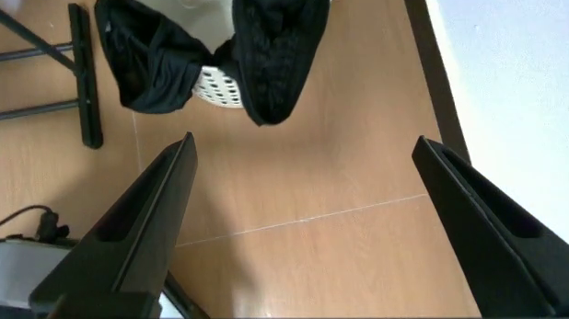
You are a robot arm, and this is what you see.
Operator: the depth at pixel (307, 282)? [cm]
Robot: 74.2 cm
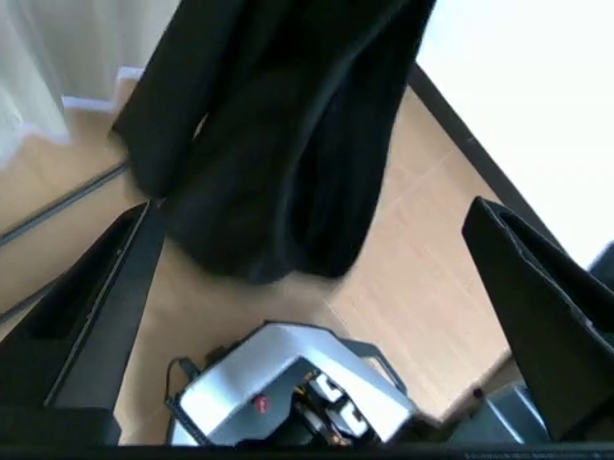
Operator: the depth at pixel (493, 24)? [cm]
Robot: 126.4 cm
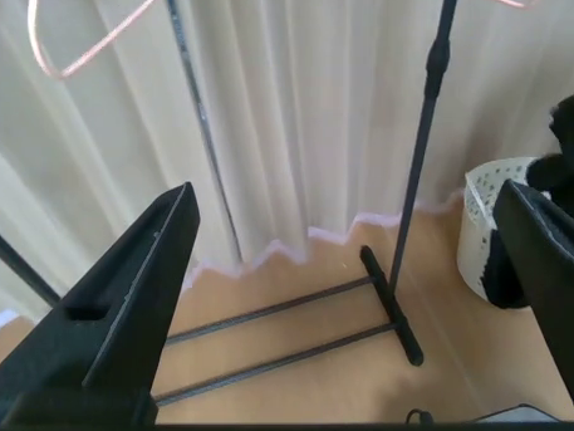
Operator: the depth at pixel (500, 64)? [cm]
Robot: 105.3 cm
